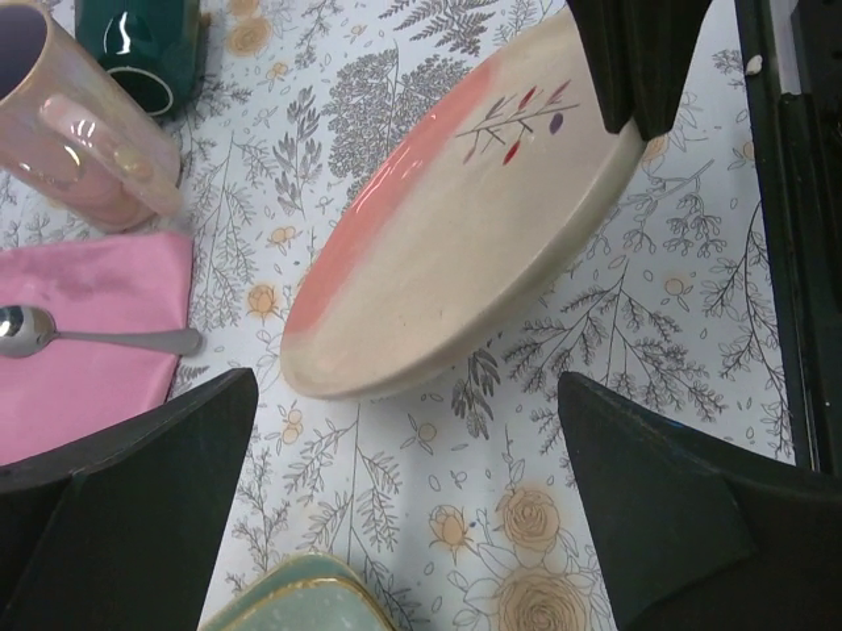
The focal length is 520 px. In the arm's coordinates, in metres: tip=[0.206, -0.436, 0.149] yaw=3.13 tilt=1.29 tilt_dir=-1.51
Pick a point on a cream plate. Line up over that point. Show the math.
Cream plate: at (497, 187)
Going straight down, the gripper lands at: (462, 449)
Error right in the image ~ 0.029 m
Error up in the image ~ 0.077 m
Image right, in the arm's axes = (cos(yaw), sin(yaw)) = (cos(3.13), sin(3.13)) = (-1.000, 0.012)
Image up, in the arm's axes = (-sin(yaw), cos(yaw)) = (-0.012, -1.000)
Move = error right * image right + error up * image up = 0.029 * (-1.000, 0.012) + 0.077 * (-0.012, -1.000) = (-0.030, -0.077) m
Target = tip + move = (0.206, -0.436) + (-0.030, -0.077) = (0.176, -0.513) m
Length of the move = sqrt((-0.030)**2 + (-0.077)**2) = 0.083 m
Lined up before the move (within 0.02 m)? 0.083 >= 0.02, so no
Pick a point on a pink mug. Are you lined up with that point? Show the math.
Pink mug: at (76, 138)
Going straight down, the gripper lands at: (462, 449)
Error right in the image ~ -0.185 m
Error up in the image ~ 0.148 m
Image right, in the arm's axes = (cos(yaw), sin(yaw)) = (cos(3.13), sin(3.13)) = (-1.000, 0.012)
Image up, in the arm's axes = (-sin(yaw), cos(yaw)) = (-0.012, -1.000)
Move = error right * image right + error up * image up = -0.185 * (-1.000, 0.012) + 0.148 * (-0.012, -1.000) = (0.183, -0.150) m
Target = tip + move = (0.206, -0.436) + (0.183, -0.150) = (0.389, -0.586) m
Length of the move = sqrt(0.183**2 + (-0.150)**2) = 0.237 m
Lined up (within 0.02 m)? 0.237 >= 0.02, so no
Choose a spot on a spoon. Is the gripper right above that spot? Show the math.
Spoon: at (28, 327)
Going straight down, the gripper lands at: (462, 449)
Error right in the image ~ -0.279 m
Error up in the image ~ 0.081 m
Image right, in the arm's axes = (cos(yaw), sin(yaw)) = (cos(3.13), sin(3.13)) = (-1.000, 0.012)
Image up, in the arm's axes = (-sin(yaw), cos(yaw)) = (-0.012, -1.000)
Move = error right * image right + error up * image up = -0.279 * (-1.000, 0.012) + 0.081 * (-0.012, -1.000) = (0.278, -0.084) m
Target = tip + move = (0.206, -0.436) + (0.278, -0.084) = (0.484, -0.520) m
Length of the move = sqrt(0.278**2 + (-0.084)**2) = 0.290 m
Lined up (within 0.02 m)? 0.290 >= 0.02, so no
